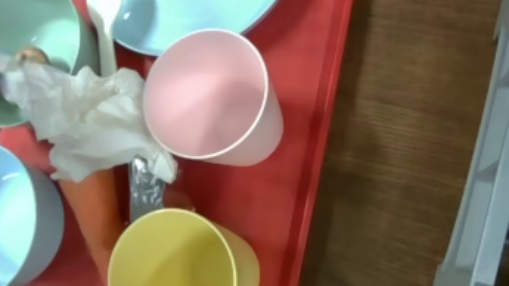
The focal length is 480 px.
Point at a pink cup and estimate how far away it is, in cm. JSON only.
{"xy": [211, 105], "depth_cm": 32.2}
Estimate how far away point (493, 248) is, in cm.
20.4
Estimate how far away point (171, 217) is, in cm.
26.9
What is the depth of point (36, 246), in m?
0.33
